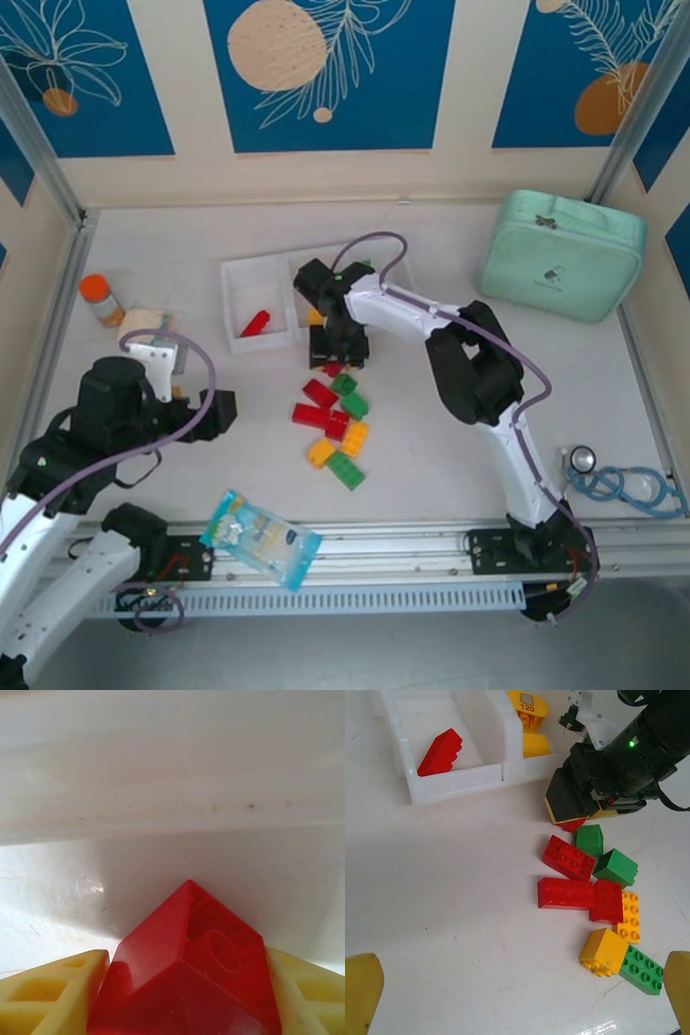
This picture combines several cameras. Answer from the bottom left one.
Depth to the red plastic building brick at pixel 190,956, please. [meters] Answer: 0.072 m
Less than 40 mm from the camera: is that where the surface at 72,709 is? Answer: No
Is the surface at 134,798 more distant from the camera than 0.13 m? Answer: No
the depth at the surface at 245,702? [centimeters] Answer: 6.4 cm
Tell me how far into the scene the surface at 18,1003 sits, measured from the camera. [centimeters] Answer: 6.0 cm
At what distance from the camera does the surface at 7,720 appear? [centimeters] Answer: 7.4 cm
